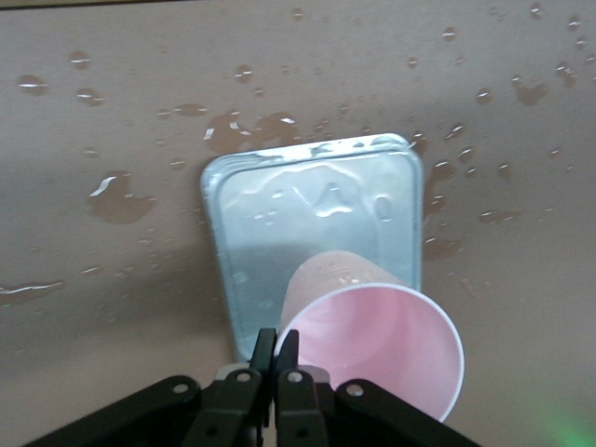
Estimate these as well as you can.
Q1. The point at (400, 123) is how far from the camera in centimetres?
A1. 27.1 cm

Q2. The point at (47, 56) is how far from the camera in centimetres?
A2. 21.3 cm

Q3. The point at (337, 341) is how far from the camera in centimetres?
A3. 22.1 cm

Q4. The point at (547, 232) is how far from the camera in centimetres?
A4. 33.2 cm

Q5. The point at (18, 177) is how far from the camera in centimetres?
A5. 22.9 cm

